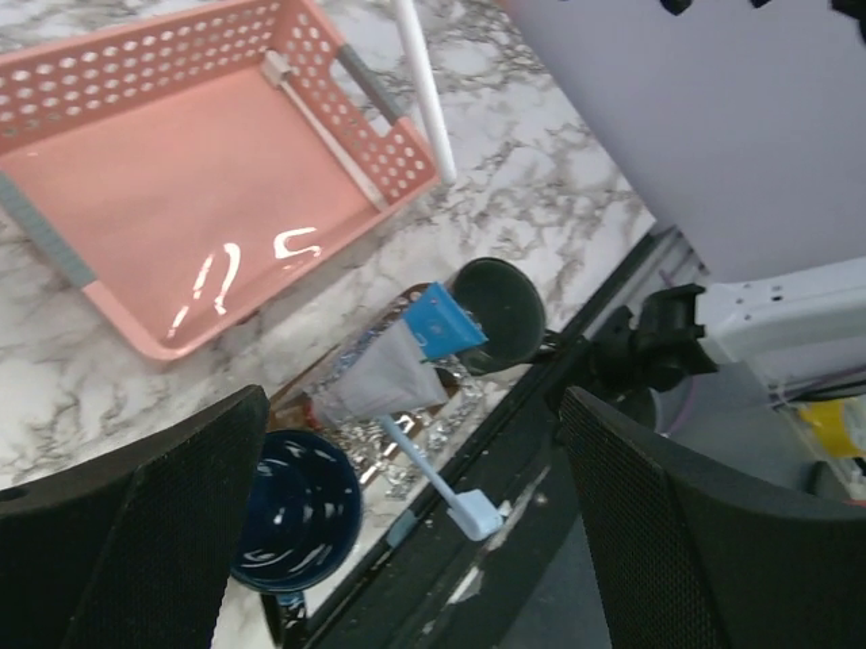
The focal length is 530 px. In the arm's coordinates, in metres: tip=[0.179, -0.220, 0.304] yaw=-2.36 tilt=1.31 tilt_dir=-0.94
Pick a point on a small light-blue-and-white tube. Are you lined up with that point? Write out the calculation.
Small light-blue-and-white tube: at (407, 354)
Going straight down, the gripper lands at: (230, 493)
Offset right in the image ≈ 0.051 m
Offset up in the image ≈ 0.057 m
Image right, in the arm's axes = (cos(yaw), sin(yaw)) = (cos(-2.36), sin(-2.36)) = (-0.710, -0.704)
Image up, in the arm's axes = (-sin(yaw), cos(yaw)) = (0.704, -0.710)
Move = offset right · image right + offset up · image up = 0.051 · (-0.710, -0.704) + 0.057 · (0.704, -0.710) = (0.004, -0.076) m
Goal = tip + move = (0.179, -0.220) + (0.004, -0.076) = (0.183, -0.296) m
Length of the move = √(0.004² + (-0.076)²) = 0.076 m
Lined up (within 0.02 m)? 0.076 ≥ 0.02, so no
